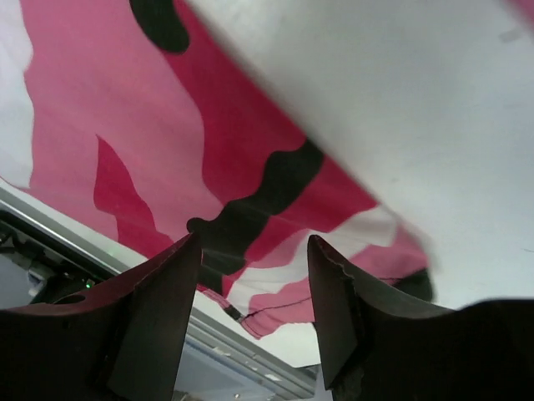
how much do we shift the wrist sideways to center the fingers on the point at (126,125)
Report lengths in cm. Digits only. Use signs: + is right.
-7.1
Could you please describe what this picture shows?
Two dark gripper fingers are held over a piece of pink, white and dark camouflage-patterned fabric lying on a pale surface.
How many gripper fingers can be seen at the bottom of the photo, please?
Two fingers
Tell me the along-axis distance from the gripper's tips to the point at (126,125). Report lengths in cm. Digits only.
6.4
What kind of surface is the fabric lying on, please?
A smooth white surface
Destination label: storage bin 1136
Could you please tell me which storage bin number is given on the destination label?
The destination label gives storage bin 1136.
